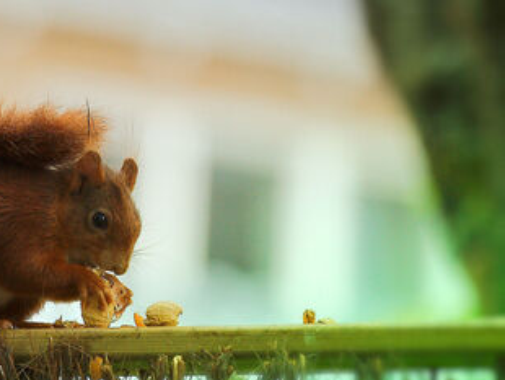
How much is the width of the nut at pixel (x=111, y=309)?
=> 0.7 in.
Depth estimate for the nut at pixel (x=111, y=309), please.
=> 30.3 in.
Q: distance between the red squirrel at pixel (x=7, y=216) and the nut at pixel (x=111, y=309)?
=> 2.9 in.
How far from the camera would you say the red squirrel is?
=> 30.5 in.
